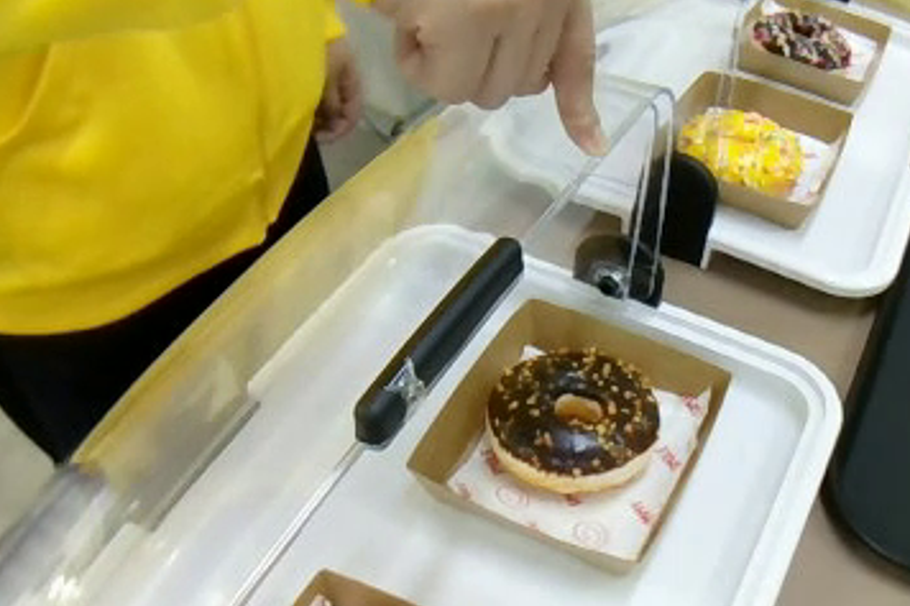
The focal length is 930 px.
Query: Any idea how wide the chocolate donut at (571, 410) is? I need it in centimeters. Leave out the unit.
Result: 9.0
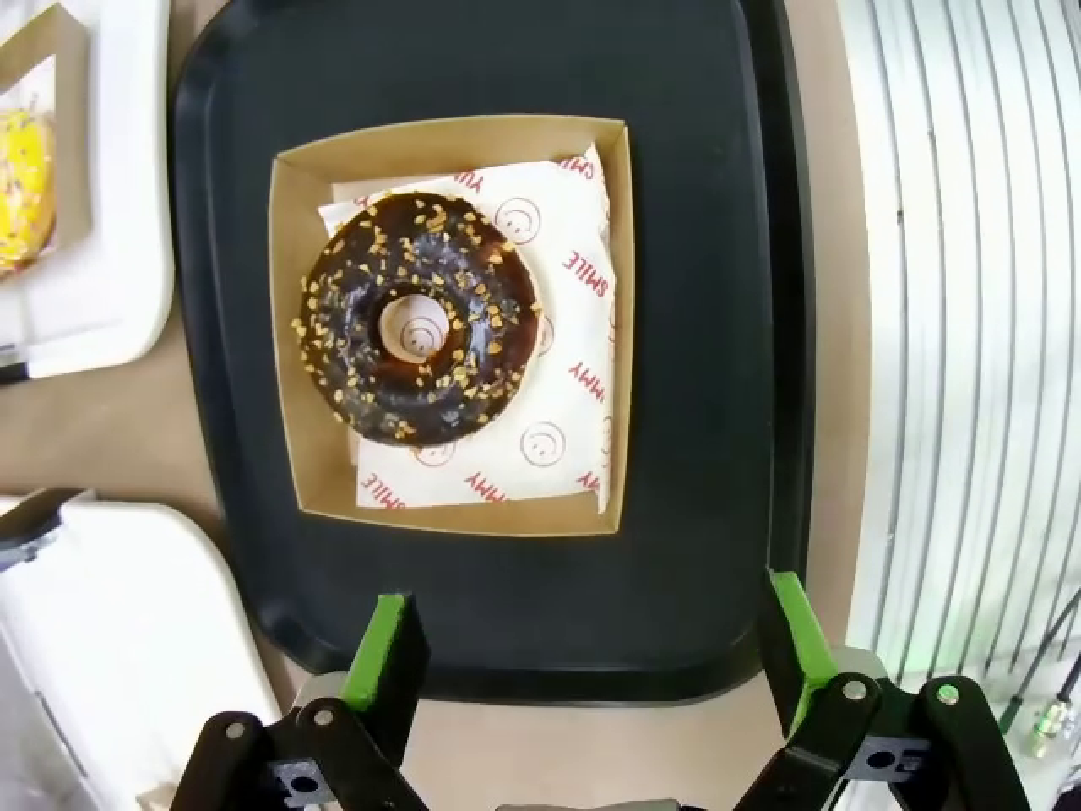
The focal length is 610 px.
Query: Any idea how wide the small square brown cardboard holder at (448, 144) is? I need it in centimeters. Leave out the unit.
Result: 13.5
